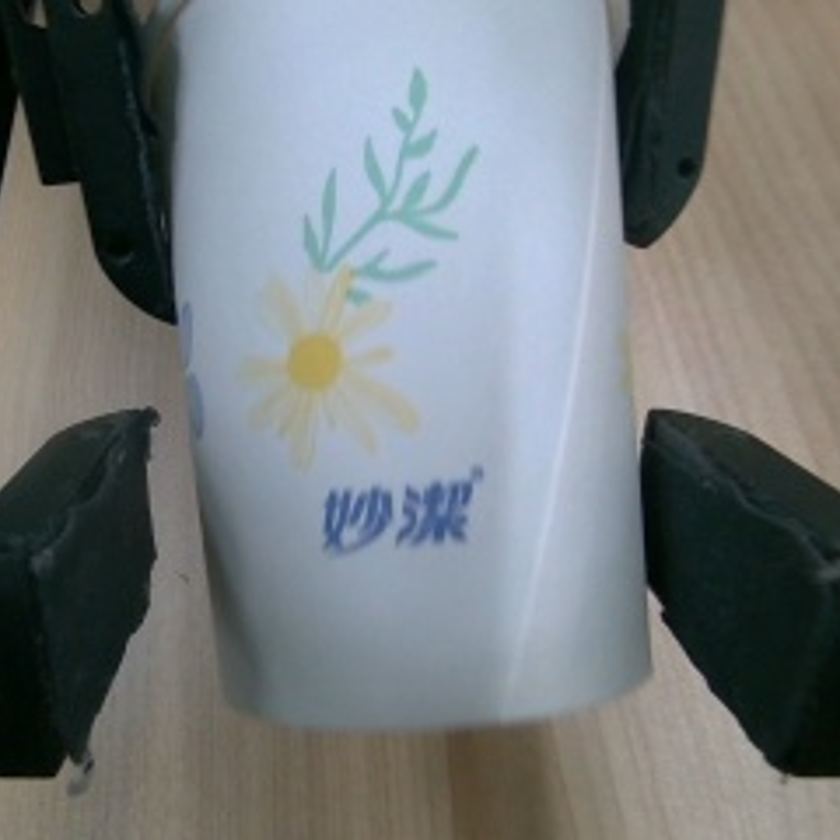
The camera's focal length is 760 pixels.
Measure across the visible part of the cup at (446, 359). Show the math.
Real size ≈ 4.7 cm
Opposite edges: (186, 368), (623, 353)
Apparent size = √((623 − 186)² + (368 − 353)²) = 437 px
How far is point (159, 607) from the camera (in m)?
0.169
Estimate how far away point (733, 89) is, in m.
0.210
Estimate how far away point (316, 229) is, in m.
0.078
